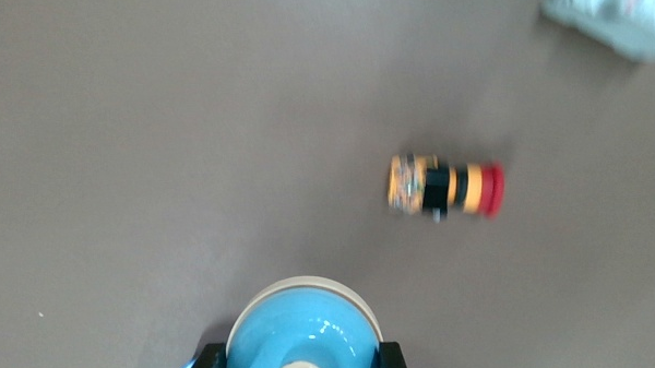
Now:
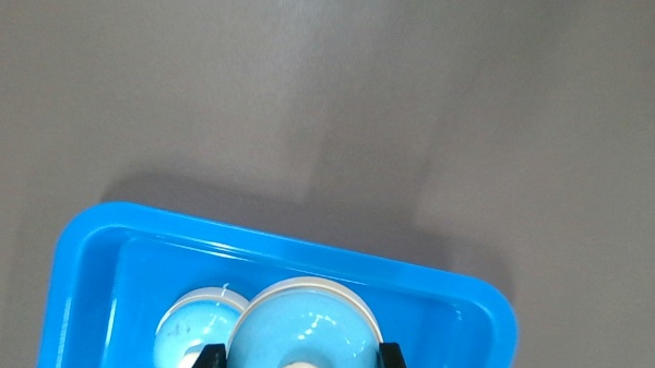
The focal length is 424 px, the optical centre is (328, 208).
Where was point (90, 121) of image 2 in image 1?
[198, 290]
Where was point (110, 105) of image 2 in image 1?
[214, 283]
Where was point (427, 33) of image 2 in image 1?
[445, 274]
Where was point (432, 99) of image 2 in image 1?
[438, 315]
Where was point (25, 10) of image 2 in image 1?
[163, 216]
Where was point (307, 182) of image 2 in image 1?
hidden
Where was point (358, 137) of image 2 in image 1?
[381, 329]
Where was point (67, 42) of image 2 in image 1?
[189, 240]
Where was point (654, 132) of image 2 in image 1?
[591, 358]
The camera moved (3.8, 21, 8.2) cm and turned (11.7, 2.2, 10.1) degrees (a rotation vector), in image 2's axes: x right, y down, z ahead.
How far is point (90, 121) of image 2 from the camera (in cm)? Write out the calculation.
In image 1: (198, 290)
Lens distortion: small
Without the rotation = (198, 290) rotated by (-11.7, -2.2, -10.1) degrees = (196, 412)
Shift in y = 412 - 121 = 291 px
Pixels from centre = 412 - 208 = 204 px
Depth = (focal length × move down - pixels from centre × move ahead) / shift = (424 × 21 - 204 × 8.2) / 291 = (8904 - 1672.8) / 291 = 7231.2 / 291 = 24.8 cm
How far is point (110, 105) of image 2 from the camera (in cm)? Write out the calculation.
In image 1: (214, 283)
Lens distortion: small
Without the rotation = (214, 283) rotated by (-11.7, -2.2, -10.1) degrees = (212, 400)
Shift in y = 400 - 105 = 295 px
Pixels from centre = 400 - 208 = 192 px
Depth = (focal length × move down - pixels from centre × move ahead) / shift = (424 × 21 - 192 × 8.2) / 295 = (8904 - 1574.4) / 295 = 7329.6 / 295 = 24.8 cm
